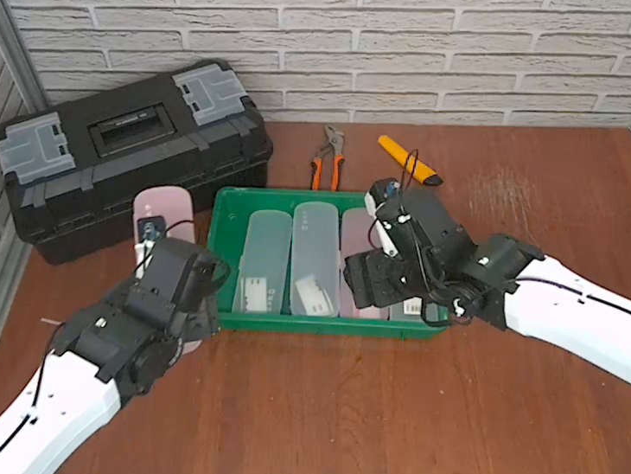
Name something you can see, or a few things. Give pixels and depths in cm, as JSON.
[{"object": "clear frosted pencil case", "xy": [259, 288], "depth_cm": 98.5}, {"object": "pink frosted pencil case", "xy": [175, 205], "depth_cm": 83.0}, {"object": "grey frosted rectangular pencil case", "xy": [412, 307], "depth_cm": 92.7}, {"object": "green plastic storage tray", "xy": [228, 208], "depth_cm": 106.9}, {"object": "yellow utility knife", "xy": [422, 171], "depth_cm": 115.4}, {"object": "black plastic toolbox", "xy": [74, 173], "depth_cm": 92.8}]
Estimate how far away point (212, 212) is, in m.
1.029
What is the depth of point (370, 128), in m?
1.242
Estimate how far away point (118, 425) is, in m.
0.869
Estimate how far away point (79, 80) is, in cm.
118.3
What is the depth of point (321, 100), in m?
1.223
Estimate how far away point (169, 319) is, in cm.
58.7
